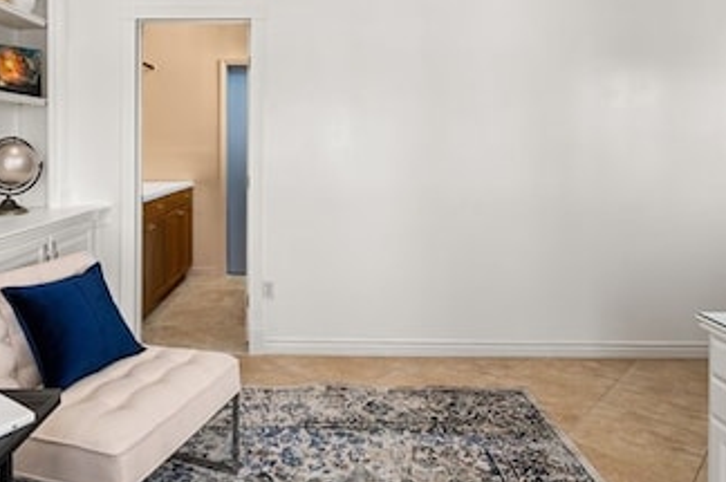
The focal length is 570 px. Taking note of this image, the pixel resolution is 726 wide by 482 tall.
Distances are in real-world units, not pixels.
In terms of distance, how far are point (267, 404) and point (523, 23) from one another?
2.52 m

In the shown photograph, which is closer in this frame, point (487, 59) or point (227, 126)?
point (487, 59)

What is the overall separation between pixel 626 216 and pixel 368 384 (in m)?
1.80

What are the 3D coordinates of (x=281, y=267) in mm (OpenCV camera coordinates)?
(-507, 138, 3482)

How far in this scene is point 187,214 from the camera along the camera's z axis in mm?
5050

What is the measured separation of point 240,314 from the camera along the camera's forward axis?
4301 millimetres

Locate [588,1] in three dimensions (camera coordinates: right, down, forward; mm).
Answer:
(1302, -1416, 3302)

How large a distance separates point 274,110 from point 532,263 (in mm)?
1777

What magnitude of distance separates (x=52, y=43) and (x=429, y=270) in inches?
101

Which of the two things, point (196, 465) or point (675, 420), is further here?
point (675, 420)

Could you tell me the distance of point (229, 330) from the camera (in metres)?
3.97

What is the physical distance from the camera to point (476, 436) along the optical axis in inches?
104

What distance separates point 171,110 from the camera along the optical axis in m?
5.17

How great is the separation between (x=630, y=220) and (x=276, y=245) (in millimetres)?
2093

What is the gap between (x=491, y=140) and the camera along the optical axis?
342 centimetres

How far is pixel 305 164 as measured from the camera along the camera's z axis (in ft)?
11.1

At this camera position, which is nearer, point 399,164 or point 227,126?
point 399,164

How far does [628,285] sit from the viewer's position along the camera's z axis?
361 centimetres

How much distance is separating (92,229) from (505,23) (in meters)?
2.70

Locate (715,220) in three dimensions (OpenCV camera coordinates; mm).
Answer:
(2043, -156, 3579)

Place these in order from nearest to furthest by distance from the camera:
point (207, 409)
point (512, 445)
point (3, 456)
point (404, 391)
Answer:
point (3, 456) < point (207, 409) < point (512, 445) < point (404, 391)

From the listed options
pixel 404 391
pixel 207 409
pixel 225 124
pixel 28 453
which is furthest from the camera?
pixel 225 124

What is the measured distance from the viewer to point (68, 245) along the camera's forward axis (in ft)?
9.74
